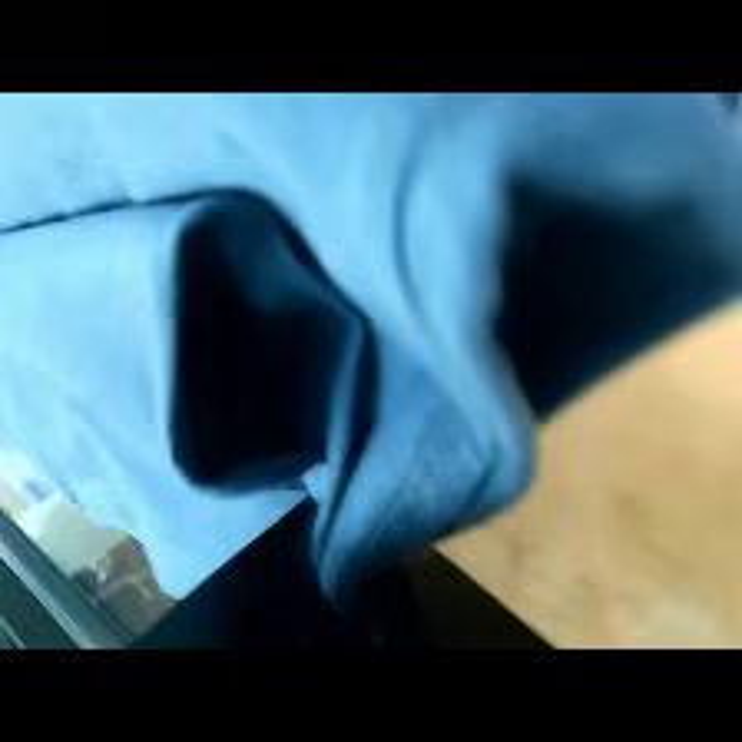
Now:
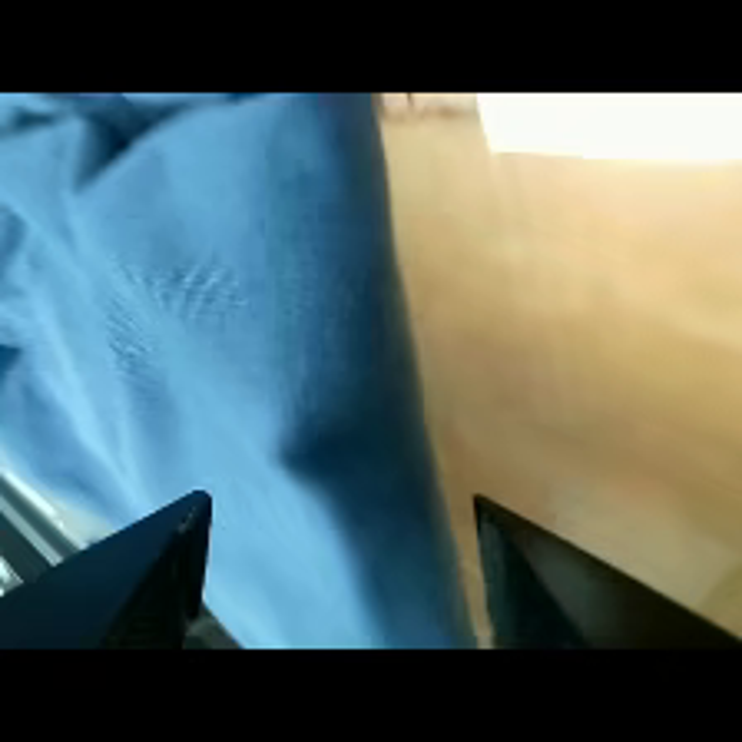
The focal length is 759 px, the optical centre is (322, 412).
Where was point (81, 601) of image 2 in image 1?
on the gripper
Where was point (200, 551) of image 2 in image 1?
on the gripper
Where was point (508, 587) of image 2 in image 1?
on the gripper
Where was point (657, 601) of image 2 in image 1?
on the gripper
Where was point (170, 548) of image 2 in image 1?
on the gripper
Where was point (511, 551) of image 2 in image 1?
on the gripper
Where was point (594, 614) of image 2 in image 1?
on the gripper
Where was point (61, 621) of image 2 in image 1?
on the gripper
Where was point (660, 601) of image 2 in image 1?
on the gripper
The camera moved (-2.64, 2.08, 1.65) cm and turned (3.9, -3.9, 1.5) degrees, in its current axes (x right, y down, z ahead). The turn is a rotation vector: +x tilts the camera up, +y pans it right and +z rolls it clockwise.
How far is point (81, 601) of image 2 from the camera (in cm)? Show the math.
Same point in image 1: it moves with the camera, so can't triangulate
Depth ~ 11.1 cm
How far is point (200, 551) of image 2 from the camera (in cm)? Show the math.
Same point in image 1: it moves with the camera, so can't triangulate
Depth ~ 15.8 cm
